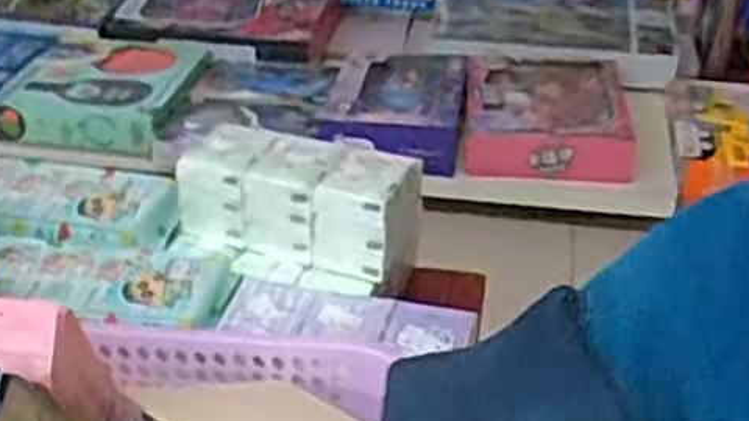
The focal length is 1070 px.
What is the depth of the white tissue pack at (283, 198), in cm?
77.3
